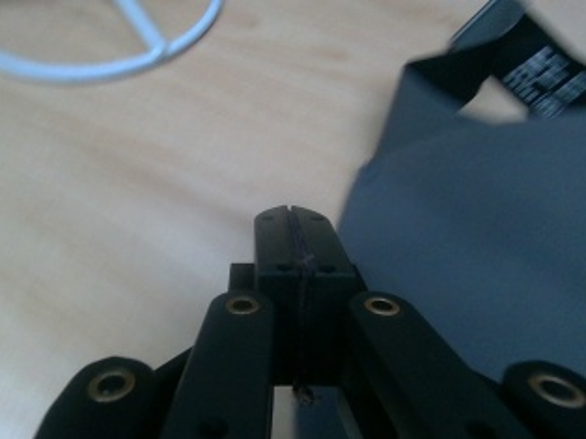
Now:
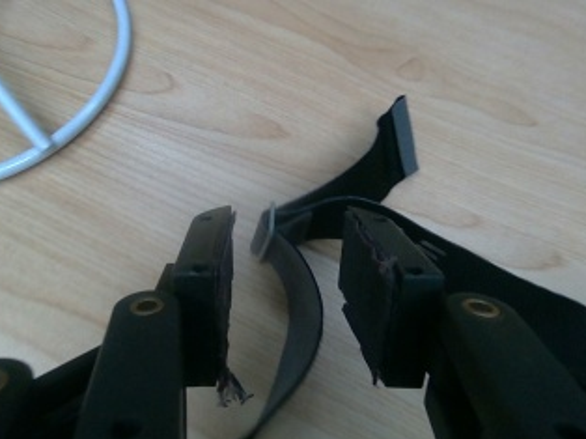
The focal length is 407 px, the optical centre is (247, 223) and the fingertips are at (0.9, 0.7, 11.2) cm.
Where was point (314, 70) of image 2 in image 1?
[368, 18]
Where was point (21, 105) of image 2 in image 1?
[146, 11]
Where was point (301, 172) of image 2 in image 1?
[361, 84]
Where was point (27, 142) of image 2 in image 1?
[146, 47]
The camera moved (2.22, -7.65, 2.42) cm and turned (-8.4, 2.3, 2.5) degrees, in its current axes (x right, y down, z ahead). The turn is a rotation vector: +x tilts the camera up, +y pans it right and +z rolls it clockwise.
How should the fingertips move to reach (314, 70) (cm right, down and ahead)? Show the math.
Same point in image 1: (368, 18)
Lens distortion: small
With the camera's turn undone = (368, 18) rotated by (8.4, -2.3, -2.5) degrees = (350, -66)
Shift in y = -66 - 70 = -136 px
Pixels from centre = -66 - 223 = -289 px
Depth = (focal length * move down - pixels from centre * move ahead) / shift = (407 * (-7.65) - (-289) * 2.42) / (-136) = (-3113.55 - (-699.38)) / (-136) = -2414.17 / (-136) = 17.8 cm
Right of the camera = (x - centre x) * depth / focal length = (314 - 247) * 17.8 / 407 = 2.9 cm
Down from the camera = (y - centre y) * depth / focal length = (70 - 223) * 17.8 / 407 = -6.7 cm
From the fingertips = (right, down, depth) - fingertips = (2.9, -6.7, 17.8) - (0.9, 0.7, 11.2) = (2.0, -7.4, 6.6) cm
Is that point where the fingertips would close? no
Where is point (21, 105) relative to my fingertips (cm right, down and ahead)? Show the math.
Same point in image 1: (146, 11)
Lens distortion: small
With the camera's turn undone = (146, 11) rotated by (8.4, -2.3, -2.5) degrees = (106, -69)
Shift in y = -69 - 105 = -174 px
Pixels from centre = -69 - 223 = -292 px
Depth = (focal length * move down - pixels from centre * move ahead) / shift = (407 * (-7.65) - (-292) * 2.42) / (-174) = (-3113.55 - (-706.64)) / (-174) = -2406.91 / (-174) = 13.8 cm
Right of the camera = (x - centre x) * depth / focal length = (21 - 247) * 13.8 / 407 = -7.7 cm
Down from the camera = (y - centre y) * depth / focal length = (105 - 223) * 13.8 / 407 = -4.0 cm
From the fingertips = (right, down, depth) - fingertips = (-7.7, -4.0, 13.8) - (0.9, 0.7, 11.2) = (-8.6, -4.7, 2.6) cm
Is that point where the fingertips would close? no
